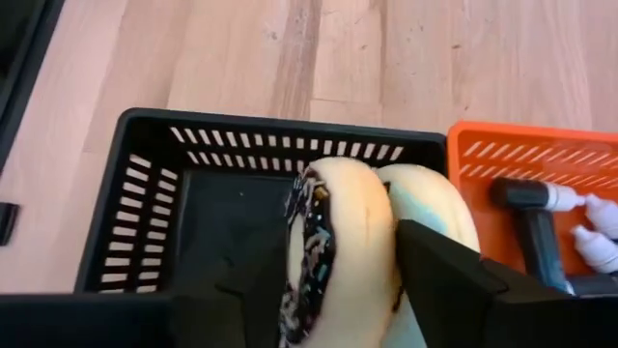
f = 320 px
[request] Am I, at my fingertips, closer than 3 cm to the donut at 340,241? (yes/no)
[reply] yes
